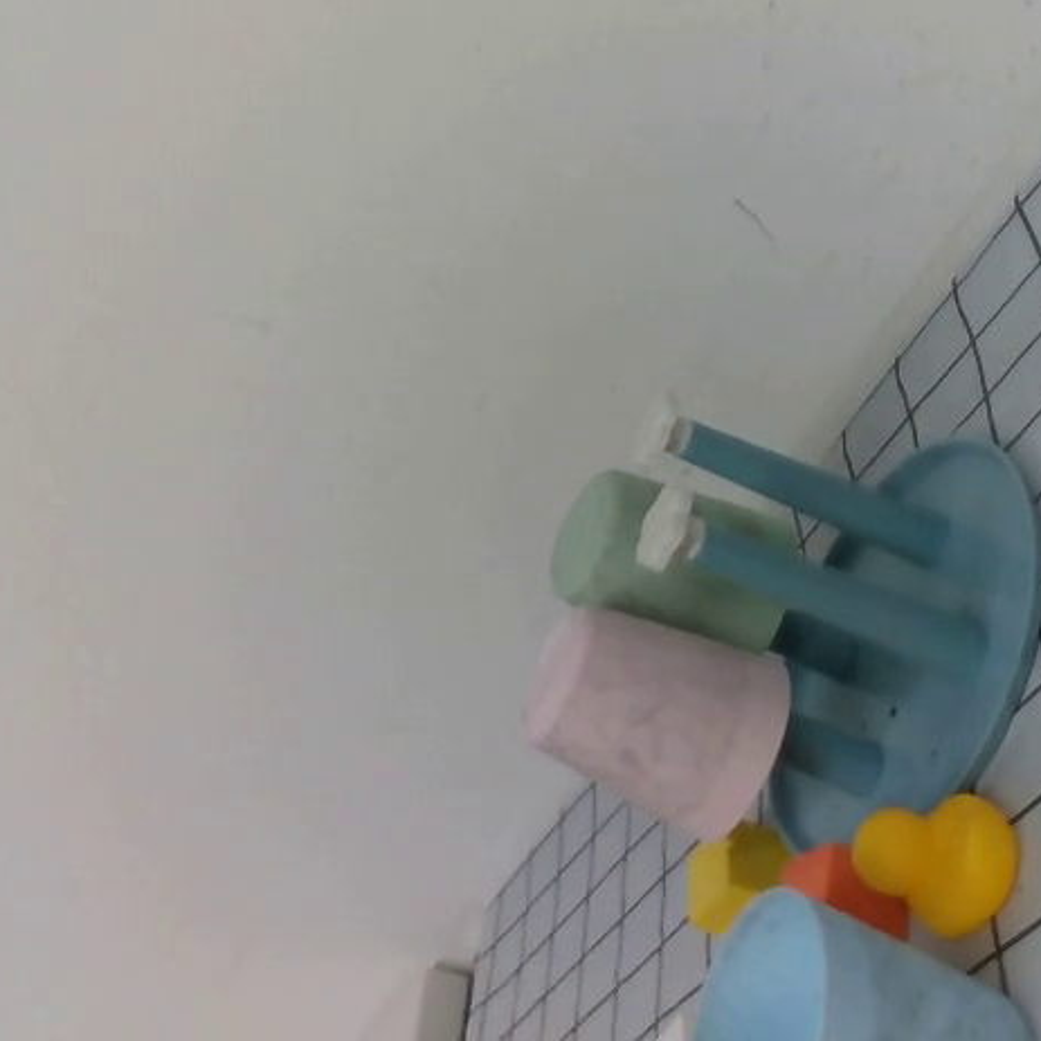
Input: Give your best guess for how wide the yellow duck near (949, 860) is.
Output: 1.6 in
